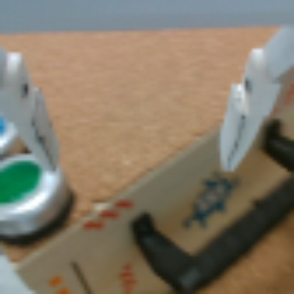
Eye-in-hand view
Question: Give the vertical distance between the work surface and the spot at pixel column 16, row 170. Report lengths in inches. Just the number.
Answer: 1.4

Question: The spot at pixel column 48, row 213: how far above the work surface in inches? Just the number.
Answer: 0.9

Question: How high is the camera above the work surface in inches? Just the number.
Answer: 9.4

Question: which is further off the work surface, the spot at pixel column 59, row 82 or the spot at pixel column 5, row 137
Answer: spot at pixel column 5, row 137

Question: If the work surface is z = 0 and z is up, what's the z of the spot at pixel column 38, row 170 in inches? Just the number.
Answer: 1.4

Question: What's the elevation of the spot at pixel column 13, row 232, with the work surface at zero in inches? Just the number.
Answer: 0.7

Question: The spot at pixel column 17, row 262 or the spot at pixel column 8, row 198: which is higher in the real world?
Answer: spot at pixel column 8, row 198

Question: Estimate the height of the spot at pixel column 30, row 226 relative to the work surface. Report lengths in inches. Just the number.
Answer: 0.8

